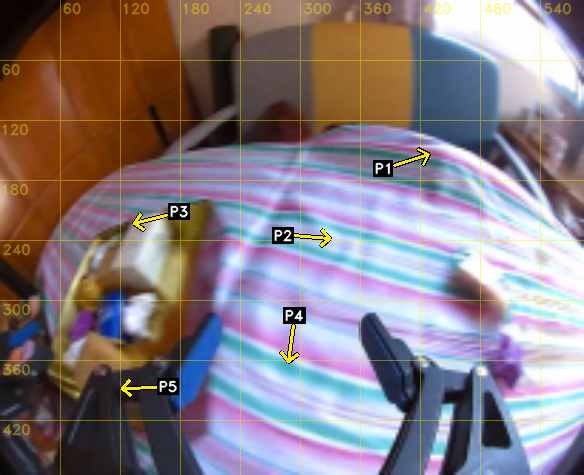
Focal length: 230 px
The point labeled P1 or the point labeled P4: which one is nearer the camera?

point labeled P4

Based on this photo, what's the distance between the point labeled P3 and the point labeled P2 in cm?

28.0

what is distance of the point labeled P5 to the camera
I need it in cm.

5.4

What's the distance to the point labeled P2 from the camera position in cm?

27.8

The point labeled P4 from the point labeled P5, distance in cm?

16.0

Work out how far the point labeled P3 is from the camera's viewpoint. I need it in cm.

27.0

